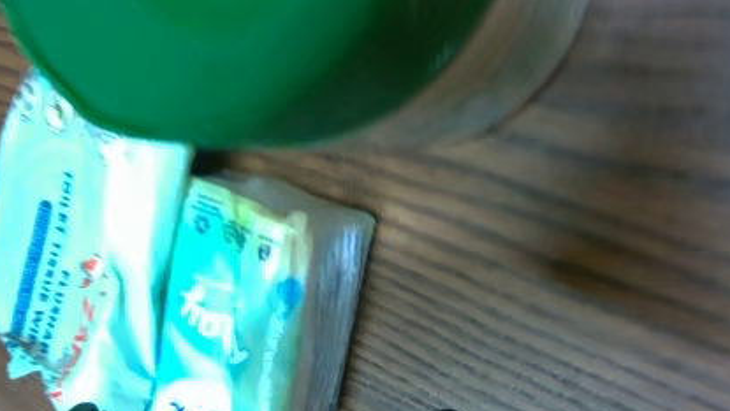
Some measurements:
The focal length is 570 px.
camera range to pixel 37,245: 154 millimeters
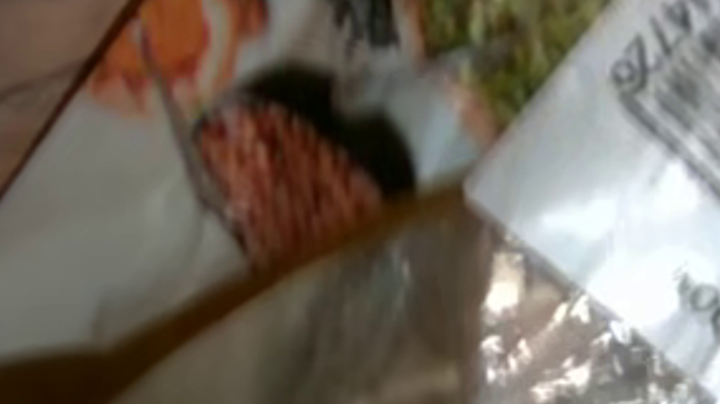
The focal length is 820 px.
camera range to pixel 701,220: 106 millimeters
